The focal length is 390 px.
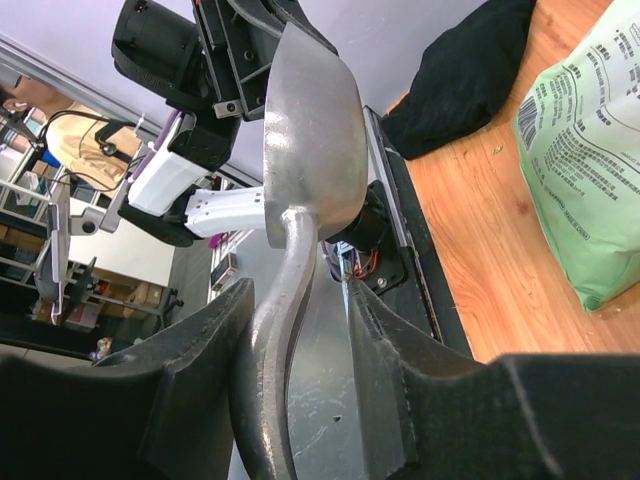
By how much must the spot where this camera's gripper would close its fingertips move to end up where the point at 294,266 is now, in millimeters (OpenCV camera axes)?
(-1, -10, -22)

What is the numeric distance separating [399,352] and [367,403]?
32 millimetres

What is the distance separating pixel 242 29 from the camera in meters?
0.253

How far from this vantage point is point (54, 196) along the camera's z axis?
0.659m

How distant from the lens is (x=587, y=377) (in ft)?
0.105

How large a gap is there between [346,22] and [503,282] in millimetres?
502

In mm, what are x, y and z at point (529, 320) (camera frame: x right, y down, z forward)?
(212, 83, 384)

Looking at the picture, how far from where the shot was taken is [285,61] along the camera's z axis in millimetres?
158

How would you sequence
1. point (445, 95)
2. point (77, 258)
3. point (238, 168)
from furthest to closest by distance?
1. point (77, 258)
2. point (238, 168)
3. point (445, 95)

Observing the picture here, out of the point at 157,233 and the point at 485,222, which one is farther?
the point at 157,233

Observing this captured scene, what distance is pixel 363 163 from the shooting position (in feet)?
0.515

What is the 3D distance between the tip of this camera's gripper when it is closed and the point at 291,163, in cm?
4.7

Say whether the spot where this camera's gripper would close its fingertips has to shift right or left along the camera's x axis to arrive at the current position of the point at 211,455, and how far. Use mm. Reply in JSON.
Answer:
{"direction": "left", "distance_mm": 19}

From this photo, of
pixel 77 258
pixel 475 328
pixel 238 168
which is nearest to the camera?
pixel 475 328

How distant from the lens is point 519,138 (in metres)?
0.405

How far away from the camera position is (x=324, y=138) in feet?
0.493

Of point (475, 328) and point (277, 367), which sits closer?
point (277, 367)

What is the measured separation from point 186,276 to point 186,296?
0.900 feet

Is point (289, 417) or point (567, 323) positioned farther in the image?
point (289, 417)

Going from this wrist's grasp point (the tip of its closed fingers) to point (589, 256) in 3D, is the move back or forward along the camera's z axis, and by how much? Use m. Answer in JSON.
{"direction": "forward", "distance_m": 0.171}

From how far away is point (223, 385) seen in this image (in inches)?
4.16

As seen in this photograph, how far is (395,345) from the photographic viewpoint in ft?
0.276

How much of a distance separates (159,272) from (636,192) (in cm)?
433.7

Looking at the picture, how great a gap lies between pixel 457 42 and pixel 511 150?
20.2 cm

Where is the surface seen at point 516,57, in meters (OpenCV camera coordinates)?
(0.266, -0.240, 0.513)

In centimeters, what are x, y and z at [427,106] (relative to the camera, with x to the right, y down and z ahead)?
(16.1, -19.1, 56.4)

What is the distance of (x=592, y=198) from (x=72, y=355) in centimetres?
479.4
